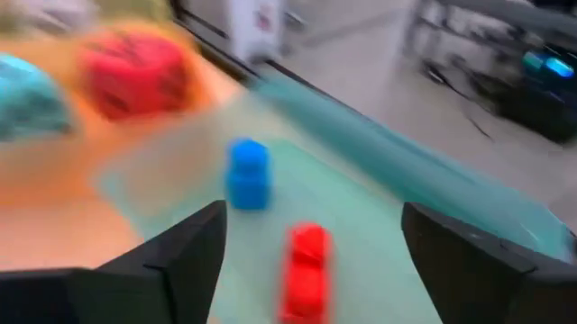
The vector from the red brick at (306, 262) to the blue brick at (248, 175) has a length of 8 cm.
For the blue brick at (248, 175), the width is 4 cm.
